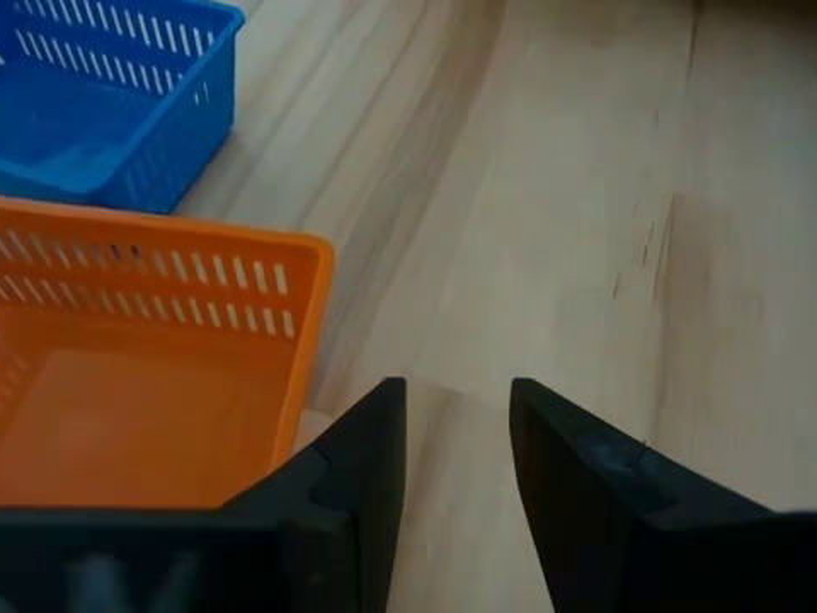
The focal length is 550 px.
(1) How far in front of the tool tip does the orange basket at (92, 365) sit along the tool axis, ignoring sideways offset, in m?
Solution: 0.092 m
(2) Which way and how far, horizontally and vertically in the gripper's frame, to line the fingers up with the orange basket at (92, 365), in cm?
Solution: Left by 13.4 cm, then down by 3.5 cm
